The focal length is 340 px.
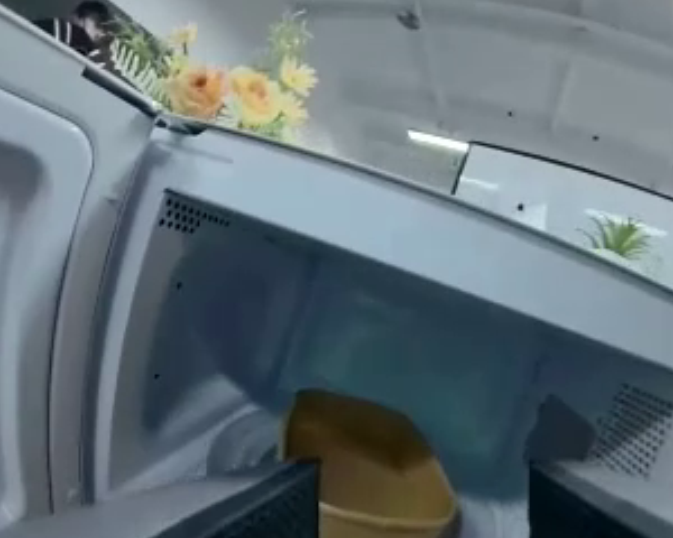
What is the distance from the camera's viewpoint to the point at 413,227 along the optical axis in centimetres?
12.9

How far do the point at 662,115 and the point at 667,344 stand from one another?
3900 millimetres

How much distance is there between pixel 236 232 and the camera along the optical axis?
0.233 m

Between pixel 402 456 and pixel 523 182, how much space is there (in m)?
1.403

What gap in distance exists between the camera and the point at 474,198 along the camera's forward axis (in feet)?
4.584

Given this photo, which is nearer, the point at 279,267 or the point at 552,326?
the point at 552,326

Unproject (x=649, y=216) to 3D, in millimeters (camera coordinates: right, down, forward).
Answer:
(1270, -258, 1025)

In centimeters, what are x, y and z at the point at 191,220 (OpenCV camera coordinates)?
(-7.9, -2.7, 18.7)

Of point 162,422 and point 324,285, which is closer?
point 162,422

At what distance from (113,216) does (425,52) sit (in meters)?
3.947

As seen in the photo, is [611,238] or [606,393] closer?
[606,393]

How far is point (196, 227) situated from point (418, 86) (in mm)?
4383

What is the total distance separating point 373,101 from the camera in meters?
4.465

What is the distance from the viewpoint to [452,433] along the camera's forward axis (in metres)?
0.352

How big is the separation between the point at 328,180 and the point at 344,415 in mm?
227

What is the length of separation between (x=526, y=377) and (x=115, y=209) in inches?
15.22

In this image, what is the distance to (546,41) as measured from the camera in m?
2.338

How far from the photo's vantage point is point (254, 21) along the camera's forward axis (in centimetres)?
297.7

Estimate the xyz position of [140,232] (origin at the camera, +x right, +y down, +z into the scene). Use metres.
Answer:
(-0.094, -0.018, 0.161)

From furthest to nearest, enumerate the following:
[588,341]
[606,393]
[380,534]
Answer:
[606,393]
[380,534]
[588,341]

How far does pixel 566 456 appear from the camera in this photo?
0.628 ft

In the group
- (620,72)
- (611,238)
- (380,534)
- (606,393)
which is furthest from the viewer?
(620,72)

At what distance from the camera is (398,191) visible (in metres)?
0.131
